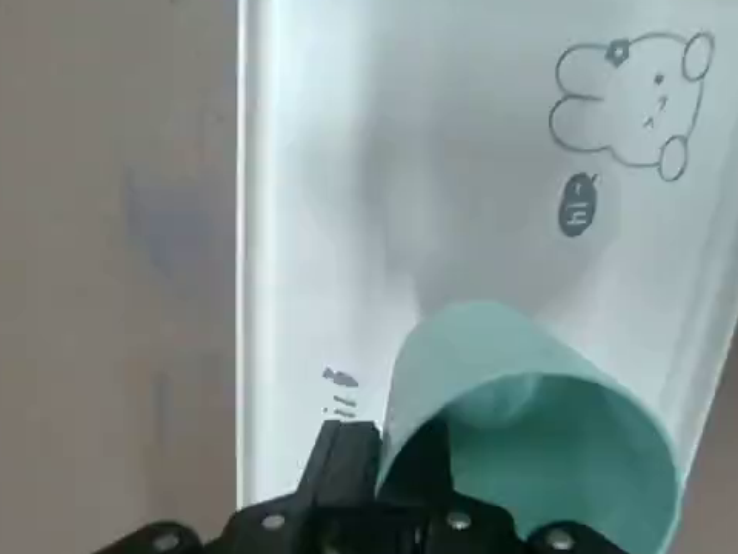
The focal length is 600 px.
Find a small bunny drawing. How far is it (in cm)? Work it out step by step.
Pixel: (635, 99)
Edge pixels: (555, 76), (698, 109)
Span in the image = √((698 − 555)² + (109 − 76)²) = 147 px
Actual span ≈ 6.2 cm
Distance from the camera = focal length × actual span ÷ span in the image = 600 × 6.2 ÷ 147 = 25.3 cm
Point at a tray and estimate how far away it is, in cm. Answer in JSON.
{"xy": [512, 153], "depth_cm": 24.5}
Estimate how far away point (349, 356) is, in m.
0.272
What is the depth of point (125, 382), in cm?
27.0
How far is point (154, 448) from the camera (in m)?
0.283
